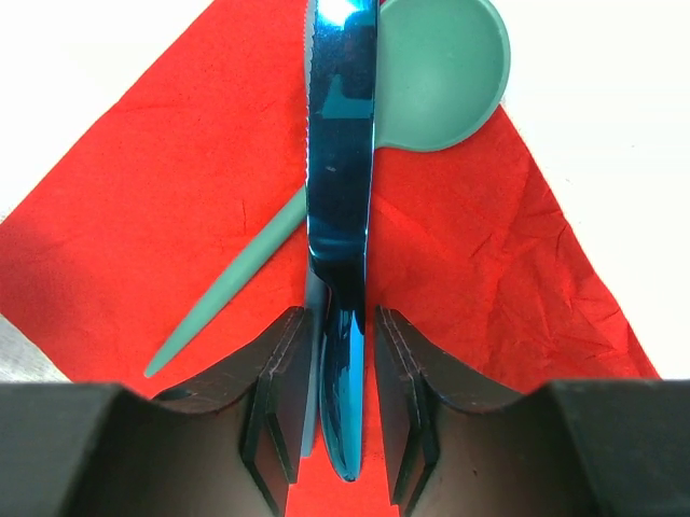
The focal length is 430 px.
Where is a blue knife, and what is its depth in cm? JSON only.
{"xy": [346, 24], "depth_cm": 10.7}
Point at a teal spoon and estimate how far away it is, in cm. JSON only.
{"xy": [444, 49], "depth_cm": 11.6}
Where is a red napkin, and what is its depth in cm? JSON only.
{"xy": [176, 178], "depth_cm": 14.5}
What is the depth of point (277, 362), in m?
0.091
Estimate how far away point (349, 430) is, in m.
0.164
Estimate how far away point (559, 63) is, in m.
0.120
